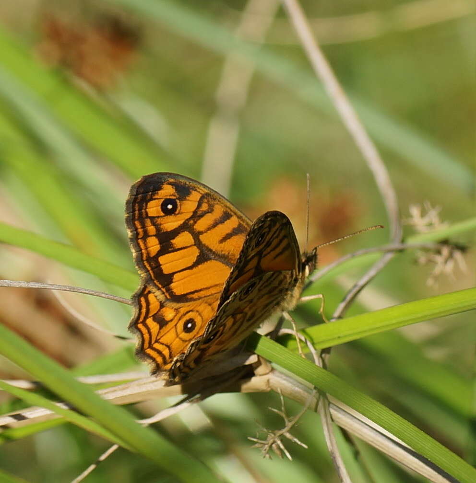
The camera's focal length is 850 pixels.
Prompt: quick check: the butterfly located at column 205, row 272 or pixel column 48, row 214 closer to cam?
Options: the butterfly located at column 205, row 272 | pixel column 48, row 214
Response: the butterfly located at column 205, row 272

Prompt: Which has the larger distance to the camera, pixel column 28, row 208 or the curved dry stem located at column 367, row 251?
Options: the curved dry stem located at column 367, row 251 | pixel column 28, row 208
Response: pixel column 28, row 208

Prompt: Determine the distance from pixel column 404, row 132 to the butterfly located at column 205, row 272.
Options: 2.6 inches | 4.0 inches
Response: 2.6 inches

